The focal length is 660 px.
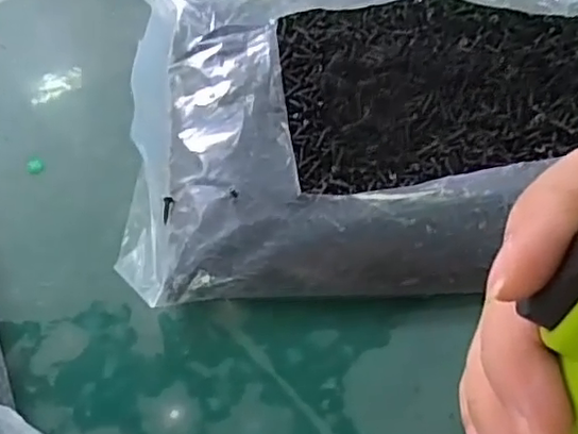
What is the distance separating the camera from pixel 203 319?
31.9cm

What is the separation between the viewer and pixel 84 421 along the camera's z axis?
0.948ft

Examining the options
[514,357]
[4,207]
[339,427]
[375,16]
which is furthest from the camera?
[375,16]

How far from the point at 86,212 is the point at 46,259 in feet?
0.112

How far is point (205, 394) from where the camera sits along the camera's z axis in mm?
301

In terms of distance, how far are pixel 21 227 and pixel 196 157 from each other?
0.100 metres

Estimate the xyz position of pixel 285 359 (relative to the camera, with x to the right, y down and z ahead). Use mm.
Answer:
(-2, 68, 315)

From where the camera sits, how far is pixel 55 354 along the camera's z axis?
0.305 m

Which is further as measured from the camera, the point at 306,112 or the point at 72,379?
the point at 306,112

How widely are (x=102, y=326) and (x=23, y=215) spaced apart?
80 millimetres

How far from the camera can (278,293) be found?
0.321 metres

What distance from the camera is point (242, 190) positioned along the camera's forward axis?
0.329 metres

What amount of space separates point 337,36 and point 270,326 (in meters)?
0.176

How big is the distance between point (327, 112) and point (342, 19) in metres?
0.075

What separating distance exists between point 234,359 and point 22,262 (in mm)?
121

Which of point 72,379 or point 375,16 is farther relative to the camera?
point 375,16

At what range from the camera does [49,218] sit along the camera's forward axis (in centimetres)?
34.6

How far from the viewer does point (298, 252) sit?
0.321m

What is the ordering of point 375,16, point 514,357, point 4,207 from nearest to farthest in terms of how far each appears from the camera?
1. point 514,357
2. point 4,207
3. point 375,16

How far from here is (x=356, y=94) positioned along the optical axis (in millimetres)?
369

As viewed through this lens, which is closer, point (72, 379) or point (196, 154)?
point (72, 379)

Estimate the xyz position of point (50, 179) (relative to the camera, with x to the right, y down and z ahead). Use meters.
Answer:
(-0.132, -0.021, 0.360)

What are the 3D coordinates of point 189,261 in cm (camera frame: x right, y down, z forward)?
(-4.7, 2.1, 31.3)
